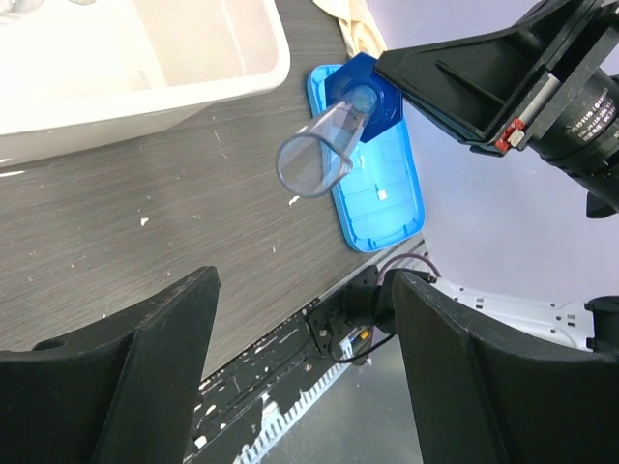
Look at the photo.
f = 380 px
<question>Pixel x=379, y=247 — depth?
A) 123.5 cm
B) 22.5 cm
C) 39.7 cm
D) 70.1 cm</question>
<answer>D</answer>
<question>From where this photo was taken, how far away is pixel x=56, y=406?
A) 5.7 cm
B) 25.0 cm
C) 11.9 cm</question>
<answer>A</answer>
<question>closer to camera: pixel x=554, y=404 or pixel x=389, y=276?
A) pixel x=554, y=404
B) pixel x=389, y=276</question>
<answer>A</answer>
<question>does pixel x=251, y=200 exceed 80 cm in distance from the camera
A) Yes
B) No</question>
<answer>B</answer>
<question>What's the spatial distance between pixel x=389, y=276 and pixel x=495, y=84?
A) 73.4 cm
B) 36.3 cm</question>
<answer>B</answer>
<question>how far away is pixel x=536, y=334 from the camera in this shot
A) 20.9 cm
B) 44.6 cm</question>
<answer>B</answer>
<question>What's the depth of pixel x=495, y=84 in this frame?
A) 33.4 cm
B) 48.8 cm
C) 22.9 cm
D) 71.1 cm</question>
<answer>C</answer>
